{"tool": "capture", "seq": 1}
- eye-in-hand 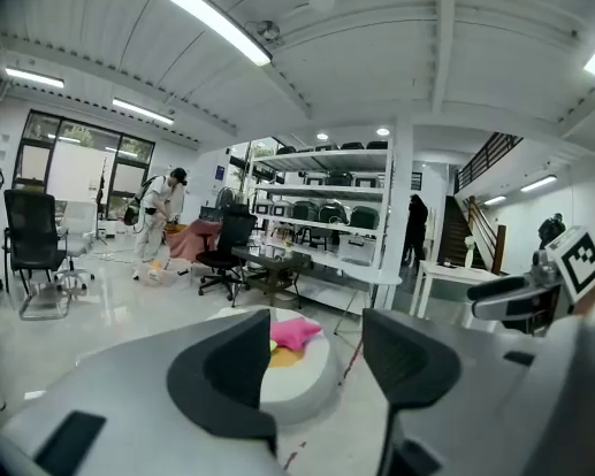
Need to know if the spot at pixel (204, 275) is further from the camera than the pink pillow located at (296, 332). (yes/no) Yes
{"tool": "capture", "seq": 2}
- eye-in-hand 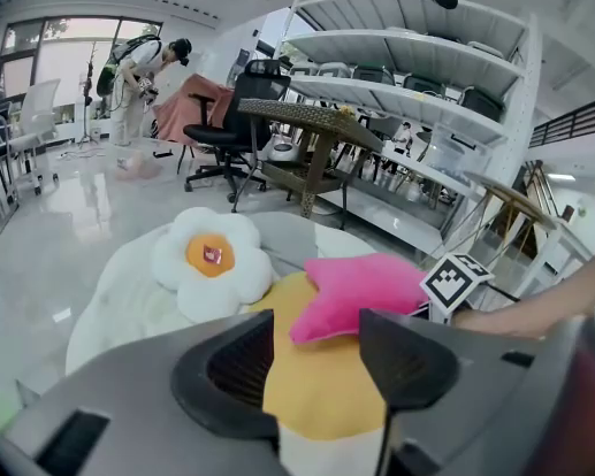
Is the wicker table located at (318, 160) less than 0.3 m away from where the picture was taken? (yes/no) No
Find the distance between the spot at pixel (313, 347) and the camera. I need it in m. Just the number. 0.32
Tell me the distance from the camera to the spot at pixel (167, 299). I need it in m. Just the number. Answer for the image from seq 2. 0.34
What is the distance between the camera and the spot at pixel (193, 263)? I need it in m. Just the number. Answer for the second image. 0.39
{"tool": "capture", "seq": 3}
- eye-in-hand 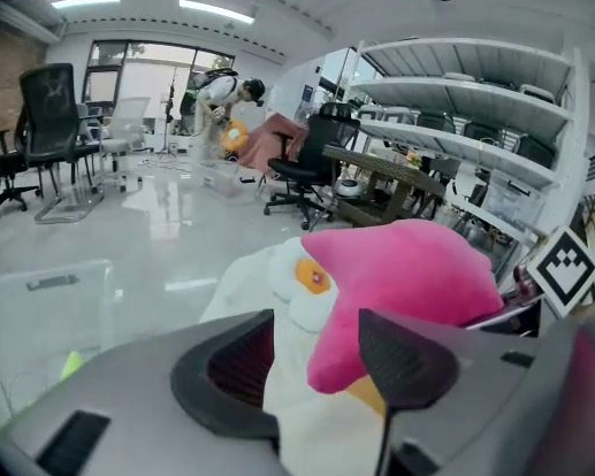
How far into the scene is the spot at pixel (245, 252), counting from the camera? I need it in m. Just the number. 1.00
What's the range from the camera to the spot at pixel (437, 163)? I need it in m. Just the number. 1.36
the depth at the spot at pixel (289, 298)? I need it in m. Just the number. 0.50
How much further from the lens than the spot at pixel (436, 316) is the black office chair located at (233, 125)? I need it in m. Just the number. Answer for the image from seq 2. 1.14
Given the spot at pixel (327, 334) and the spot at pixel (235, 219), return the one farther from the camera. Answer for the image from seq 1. spot at pixel (235, 219)
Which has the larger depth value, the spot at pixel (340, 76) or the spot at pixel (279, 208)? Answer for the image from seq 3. spot at pixel (340, 76)
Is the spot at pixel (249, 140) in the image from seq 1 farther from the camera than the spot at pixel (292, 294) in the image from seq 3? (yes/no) Yes
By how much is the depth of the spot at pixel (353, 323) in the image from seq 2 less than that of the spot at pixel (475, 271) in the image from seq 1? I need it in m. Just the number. 0.94
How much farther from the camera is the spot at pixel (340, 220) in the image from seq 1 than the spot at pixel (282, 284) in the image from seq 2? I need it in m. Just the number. 1.46
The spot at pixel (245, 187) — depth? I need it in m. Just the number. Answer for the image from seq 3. 1.52
